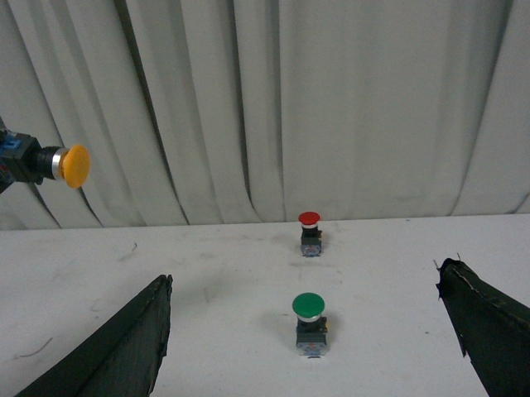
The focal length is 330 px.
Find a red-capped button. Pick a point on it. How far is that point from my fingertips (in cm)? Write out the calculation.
Where the fingertips would meet: at (291, 276), depth: about 10.0 cm
Red-capped button: at (308, 218), depth: about 57.7 cm
Ahead = object depth - fingertip depth = 57.7 - 10.0 = 47.7 cm
Right of the fingertips: about 6.7 cm
Down from the fingertips: about 0.6 cm
Distance = sqrt(ahead^2 + right^2 + down^2) = sqrt(47.7^2 + 6.7^2 + 0.6^2) = 48.2 cm
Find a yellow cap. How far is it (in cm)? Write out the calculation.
Position in the image: (74, 167)
Edge pixels: (63, 178), (88, 154)
Apparent size = sqrt((88 - 63)^2 + (178 - 154)^2) = 35 px
Actual size: about 3.1 cm
Distance from the camera = focal length * actual size / apparent size = 330 * 3.1 / 35 = 29.2 cm
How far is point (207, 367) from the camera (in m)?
0.417
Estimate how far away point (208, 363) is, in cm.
42.3
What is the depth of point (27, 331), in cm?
52.2
